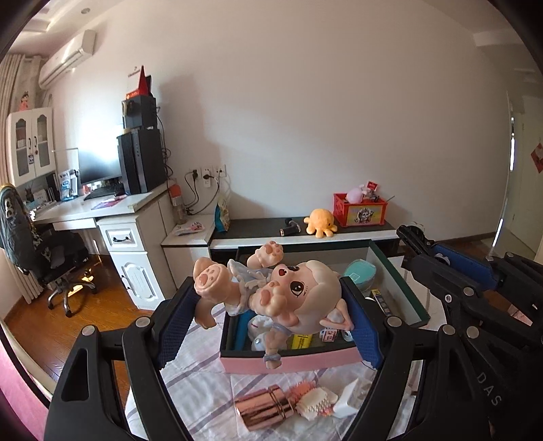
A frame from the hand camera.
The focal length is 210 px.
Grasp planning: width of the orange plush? About 16.5 cm.
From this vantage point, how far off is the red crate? About 124.2 cm.
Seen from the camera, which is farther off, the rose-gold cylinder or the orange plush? The orange plush.
